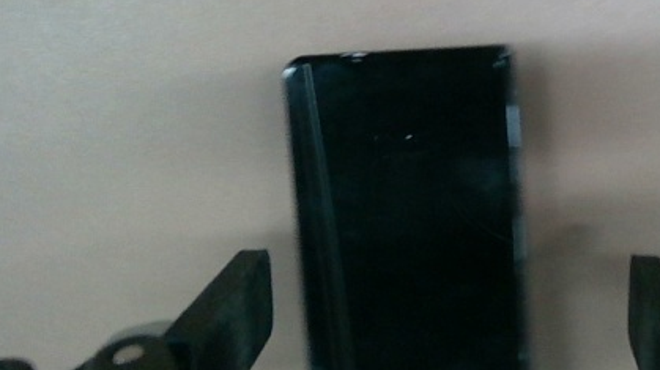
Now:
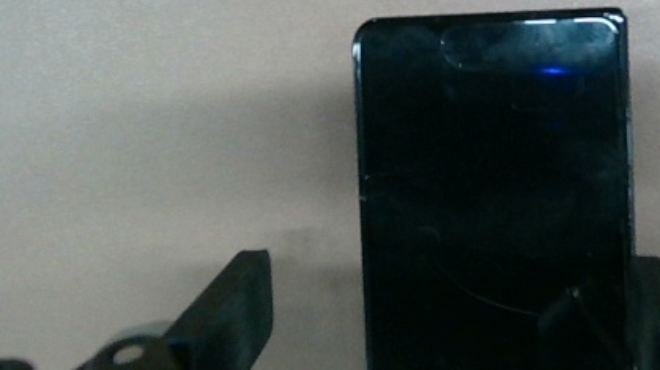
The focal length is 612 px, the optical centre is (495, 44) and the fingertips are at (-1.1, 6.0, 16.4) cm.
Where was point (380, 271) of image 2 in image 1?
[313, 268]
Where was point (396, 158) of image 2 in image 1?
[321, 174]
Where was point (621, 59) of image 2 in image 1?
[506, 89]
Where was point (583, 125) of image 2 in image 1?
[474, 146]
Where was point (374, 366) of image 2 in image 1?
[311, 345]
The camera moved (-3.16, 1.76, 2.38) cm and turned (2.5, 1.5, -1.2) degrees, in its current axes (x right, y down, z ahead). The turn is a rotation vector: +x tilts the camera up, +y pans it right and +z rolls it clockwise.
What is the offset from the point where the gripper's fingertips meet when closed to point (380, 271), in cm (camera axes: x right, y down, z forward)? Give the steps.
Same point in image 1: (313, 268)
Lens distortion: small
Without the rotation = (313, 268) rotated by (-2.5, -1.5, 1.2) degrees = (287, 297)
Parallax in x = 287 - 380 = -93 px
Pixels from centre = 287 - 495 = -208 px
Depth = (focal length × move right - pixels from centre × move ahead) / parallax = (612 × (-3.16) - (-208) × 2.38) / (-93) = (-1933.92 - (-495.04)) / (-93) = -1438.88 / (-93) = 15.5 cm
Right of the camera = (x - centre x) × depth / focal length = (380 - 495) × 15.5 / 612 = -2.9 cm
Down from the camera = (y - centre y) × depth / focal length = (271 - 44) × 15.5 / 612 = 5.7 cm
From the fingertips = (right, down, depth) - fingertips = (-2.9, 5.7, 15.5) - (-1.1, 6.0, 16.4) = (-1.8, -0.3, -0.9) cm
If I closed now, would that point be between the fingertips? yes
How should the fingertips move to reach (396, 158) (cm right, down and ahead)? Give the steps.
Same point in image 1: (321, 174)
Lens distortion: small
Without the rotation = (321, 174) rotated by (-2.5, -1.5, 1.2) degrees = (299, 199)
Parallax in x = 299 - 396 = -97 px
Pixels from centre = 299 - 495 = -196 px
Depth = (focal length × move right - pixels from centre × move ahead) / parallax = (612 × (-3.16) - (-196) × 2.38) / (-97) = (-1933.92 - (-466.48)) / (-97) = -1467.44 / (-97) = 15.1 cm
Right of the camera = (x - centre x) × depth / focal length = (396 - 495) × 15.1 / 612 = -2.4 cm
Down from the camera = (y - centre y) × depth / focal length = (158 - 44) × 15.1 / 612 = 2.8 cm
From the fingertips = (right, down, depth) - fingertips = (-2.4, 2.8, 15.1) - (-1.1, 6.0, 16.4) = (-1.3, -3.2, -1.3) cm
If I closed now, would that point be between the fingertips? no
